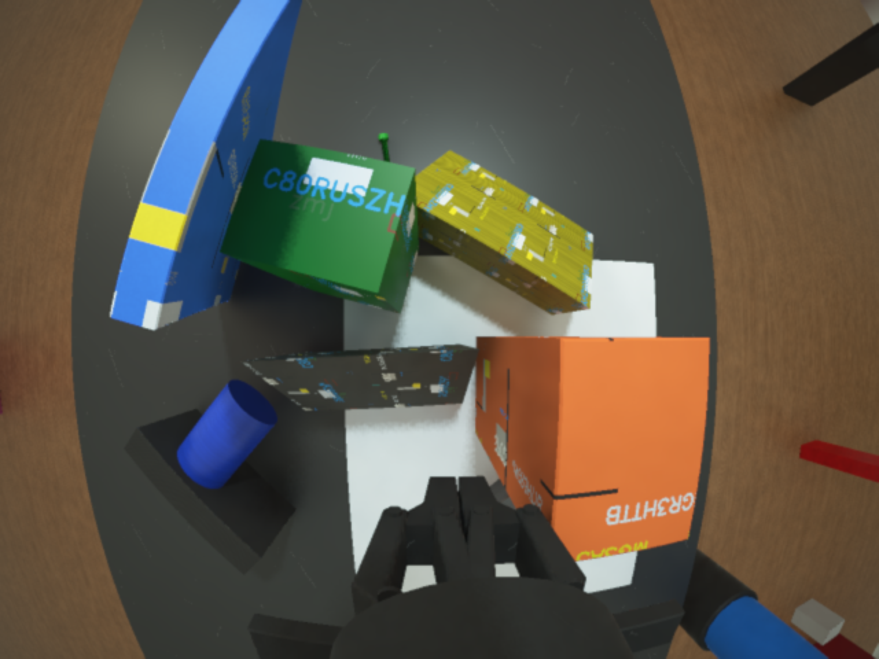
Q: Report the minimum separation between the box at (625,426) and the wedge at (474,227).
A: Approx. 0.7 inches.
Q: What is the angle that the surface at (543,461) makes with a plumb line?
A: Approx. 0 deg.
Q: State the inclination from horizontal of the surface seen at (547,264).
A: Approx. 45 deg.
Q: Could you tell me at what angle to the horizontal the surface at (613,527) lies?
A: Approx. 0 deg.
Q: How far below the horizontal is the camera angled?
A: Approx. 88 deg.
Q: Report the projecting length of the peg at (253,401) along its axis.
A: Approx. 2.6 inches.
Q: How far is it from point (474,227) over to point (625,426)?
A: Approx. 6.1 inches.
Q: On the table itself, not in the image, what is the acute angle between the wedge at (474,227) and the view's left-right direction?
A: Approx. 30 deg.
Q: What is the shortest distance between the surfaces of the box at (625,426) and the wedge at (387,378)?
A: Approx. 0.4 inches.
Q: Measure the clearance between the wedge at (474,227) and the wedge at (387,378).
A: Approx. 2.2 inches.
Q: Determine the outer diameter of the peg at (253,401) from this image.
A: Approx. 1.6 inches.
